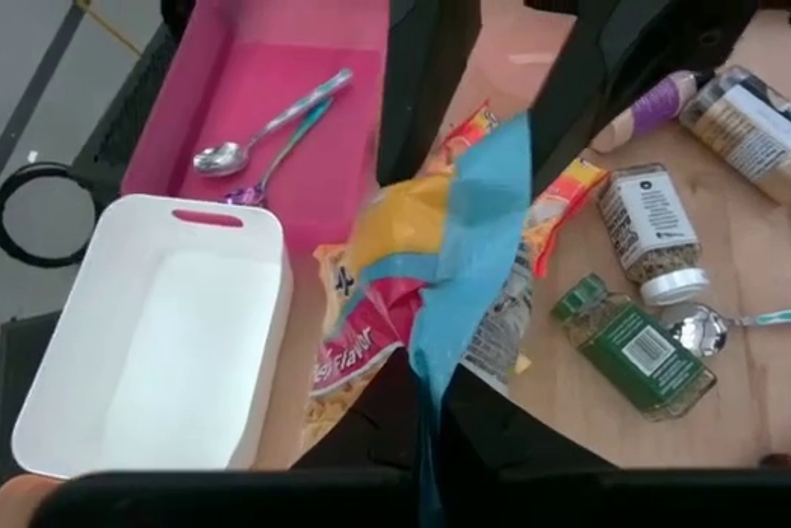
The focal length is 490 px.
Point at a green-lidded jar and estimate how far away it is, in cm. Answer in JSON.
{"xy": [651, 368], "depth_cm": 32.6}
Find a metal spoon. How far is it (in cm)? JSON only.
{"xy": [223, 159], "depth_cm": 44.4}
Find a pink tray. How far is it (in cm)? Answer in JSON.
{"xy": [263, 47], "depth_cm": 51.5}
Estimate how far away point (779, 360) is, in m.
0.36
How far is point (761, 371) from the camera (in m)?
0.36
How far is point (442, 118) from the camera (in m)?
0.13
